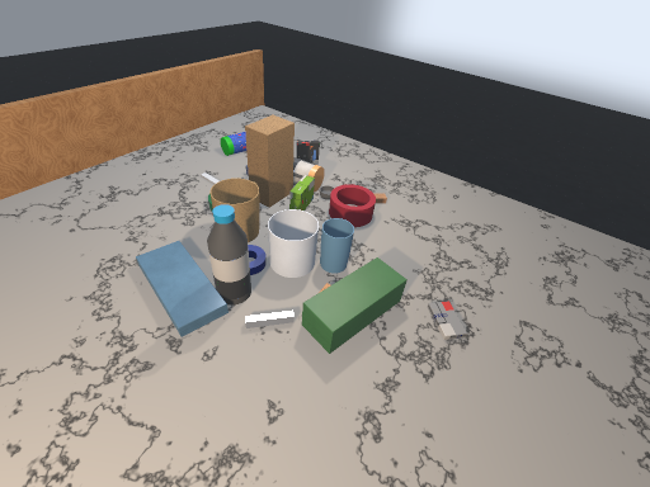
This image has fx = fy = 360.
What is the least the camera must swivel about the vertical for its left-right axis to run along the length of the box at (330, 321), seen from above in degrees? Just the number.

41

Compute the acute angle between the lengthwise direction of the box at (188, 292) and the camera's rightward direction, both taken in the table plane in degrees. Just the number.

51

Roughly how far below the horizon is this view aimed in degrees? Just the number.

41

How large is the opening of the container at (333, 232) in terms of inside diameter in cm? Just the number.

6

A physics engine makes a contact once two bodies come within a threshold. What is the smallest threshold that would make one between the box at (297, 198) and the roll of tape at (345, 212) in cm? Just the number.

5

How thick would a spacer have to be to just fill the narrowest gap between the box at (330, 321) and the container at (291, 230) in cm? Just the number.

8

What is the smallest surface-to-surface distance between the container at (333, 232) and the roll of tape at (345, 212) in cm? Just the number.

10

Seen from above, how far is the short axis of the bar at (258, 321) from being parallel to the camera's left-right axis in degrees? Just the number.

74

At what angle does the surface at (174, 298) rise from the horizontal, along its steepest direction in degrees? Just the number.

0

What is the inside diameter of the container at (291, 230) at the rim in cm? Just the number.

9

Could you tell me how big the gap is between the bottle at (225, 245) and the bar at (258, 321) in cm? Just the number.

4

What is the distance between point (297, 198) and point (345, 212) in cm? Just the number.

11

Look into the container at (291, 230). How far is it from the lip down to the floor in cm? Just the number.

9

